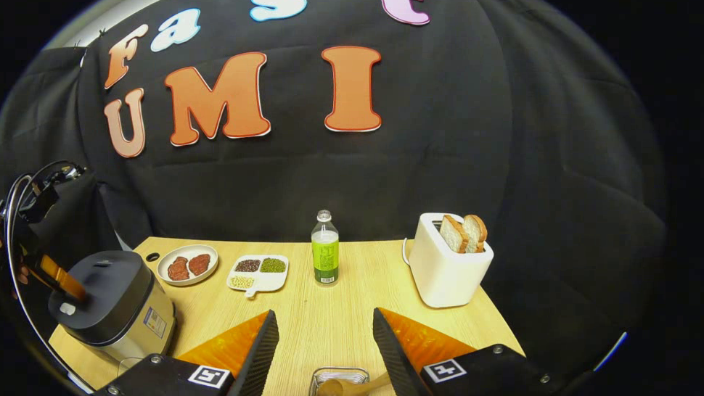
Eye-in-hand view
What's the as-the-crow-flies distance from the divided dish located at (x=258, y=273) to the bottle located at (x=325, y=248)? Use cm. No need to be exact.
22 cm.
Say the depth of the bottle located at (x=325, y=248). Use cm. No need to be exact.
49 cm.
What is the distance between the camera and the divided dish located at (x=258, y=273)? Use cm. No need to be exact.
55 cm.
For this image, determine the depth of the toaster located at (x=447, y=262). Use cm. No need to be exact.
39 cm.
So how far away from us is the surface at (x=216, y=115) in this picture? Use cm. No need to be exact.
57 cm.
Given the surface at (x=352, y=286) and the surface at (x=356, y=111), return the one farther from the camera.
The surface at (x=356, y=111).
